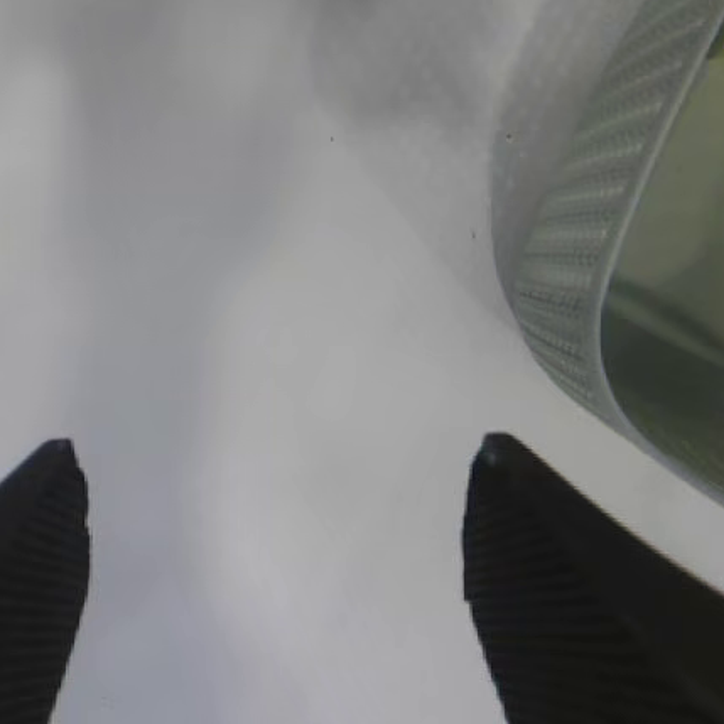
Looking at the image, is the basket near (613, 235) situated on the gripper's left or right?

right

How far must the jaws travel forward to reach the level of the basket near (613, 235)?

7.7 centimeters

